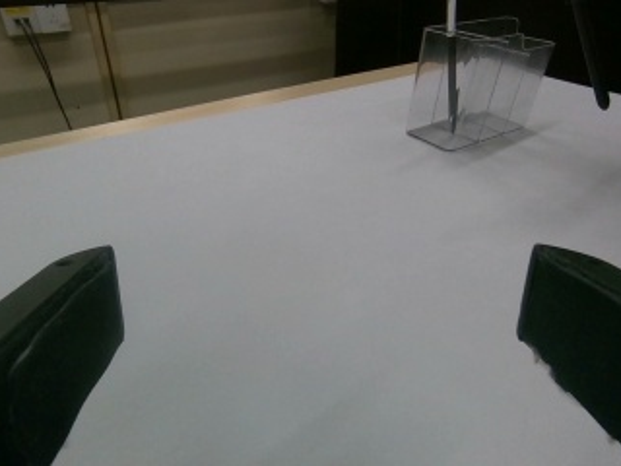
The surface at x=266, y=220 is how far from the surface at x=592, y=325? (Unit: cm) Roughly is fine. 24 cm or so.
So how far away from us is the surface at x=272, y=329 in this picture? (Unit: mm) Approximately 221 mm.
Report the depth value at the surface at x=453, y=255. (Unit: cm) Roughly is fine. 28 cm or so.
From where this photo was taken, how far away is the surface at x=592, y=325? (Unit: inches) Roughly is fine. Depth: 3 in.
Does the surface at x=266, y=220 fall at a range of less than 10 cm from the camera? No
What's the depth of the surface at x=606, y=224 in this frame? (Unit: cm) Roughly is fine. Around 32 cm.
